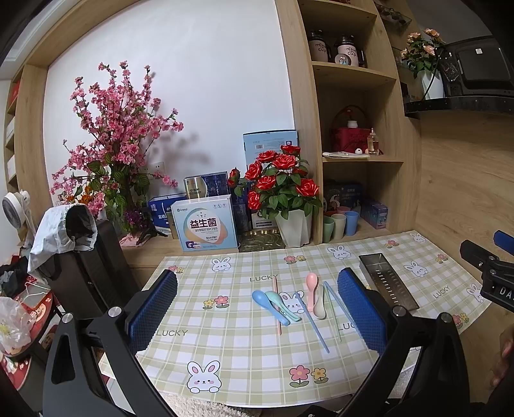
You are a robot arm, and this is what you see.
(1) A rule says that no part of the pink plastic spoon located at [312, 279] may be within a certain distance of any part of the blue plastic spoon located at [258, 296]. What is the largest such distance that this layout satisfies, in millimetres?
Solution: 62
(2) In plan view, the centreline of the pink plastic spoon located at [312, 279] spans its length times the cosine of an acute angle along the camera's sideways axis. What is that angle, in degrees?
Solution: 81
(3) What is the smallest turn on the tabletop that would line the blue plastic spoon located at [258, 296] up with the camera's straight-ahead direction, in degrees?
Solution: 34
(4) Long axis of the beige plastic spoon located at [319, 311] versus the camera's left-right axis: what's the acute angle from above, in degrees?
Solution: 79
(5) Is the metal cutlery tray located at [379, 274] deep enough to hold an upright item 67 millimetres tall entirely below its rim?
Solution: no
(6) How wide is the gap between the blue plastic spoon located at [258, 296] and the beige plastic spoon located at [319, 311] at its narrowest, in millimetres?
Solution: 72
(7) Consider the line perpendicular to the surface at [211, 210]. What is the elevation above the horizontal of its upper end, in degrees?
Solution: 3
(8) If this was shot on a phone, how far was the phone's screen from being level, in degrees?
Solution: 72
